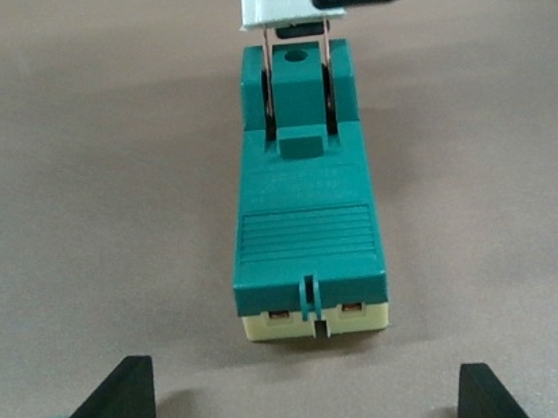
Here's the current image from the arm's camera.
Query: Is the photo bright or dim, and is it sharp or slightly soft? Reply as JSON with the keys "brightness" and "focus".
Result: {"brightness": "dim", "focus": "slightly soft"}
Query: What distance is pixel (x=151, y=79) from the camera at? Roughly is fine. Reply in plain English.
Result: Roughly 29 cm from the viewpoint.
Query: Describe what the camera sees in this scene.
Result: A teal plastic device with a cream-coloured base and two metal blades at its far end, which looks like a knife switch, sits on a plain greyish-brown surface. Two dark gripper fingers show at the bottom corners of the view. Part of a pale piece with a black handle is cut off at the top edge.
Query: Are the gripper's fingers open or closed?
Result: Open, with the fingers apart
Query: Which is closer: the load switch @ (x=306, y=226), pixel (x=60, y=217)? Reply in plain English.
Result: The load switch @ (x=306, y=226) is closer.
